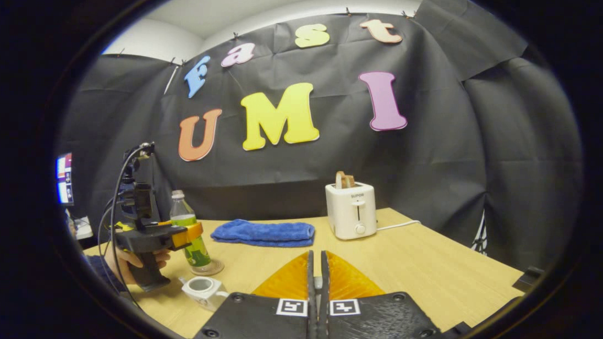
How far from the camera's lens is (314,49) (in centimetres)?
72.8

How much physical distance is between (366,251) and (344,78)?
75.8cm

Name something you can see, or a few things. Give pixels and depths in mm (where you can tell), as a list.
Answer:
- coaster (207, 269): 301 mm
- small white teapot (202, 290)

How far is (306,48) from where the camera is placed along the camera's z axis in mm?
741

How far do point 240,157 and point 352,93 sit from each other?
57.6 centimetres

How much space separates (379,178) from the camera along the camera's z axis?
641mm

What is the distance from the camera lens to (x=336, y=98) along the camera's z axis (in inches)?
26.85

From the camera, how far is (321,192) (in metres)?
0.68

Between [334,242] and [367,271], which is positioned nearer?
[367,271]

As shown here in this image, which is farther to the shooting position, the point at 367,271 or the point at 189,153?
the point at 189,153

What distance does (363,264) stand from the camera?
305 millimetres

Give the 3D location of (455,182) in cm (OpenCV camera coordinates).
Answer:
(60.6, 5.7, 50.2)

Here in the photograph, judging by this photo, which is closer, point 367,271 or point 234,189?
point 367,271

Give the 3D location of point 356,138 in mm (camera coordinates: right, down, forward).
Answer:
(209, -137, 647)

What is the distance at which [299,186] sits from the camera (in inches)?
27.43

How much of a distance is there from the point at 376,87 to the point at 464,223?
0.76 meters

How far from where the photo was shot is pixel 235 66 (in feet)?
2.73

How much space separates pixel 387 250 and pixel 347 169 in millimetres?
391
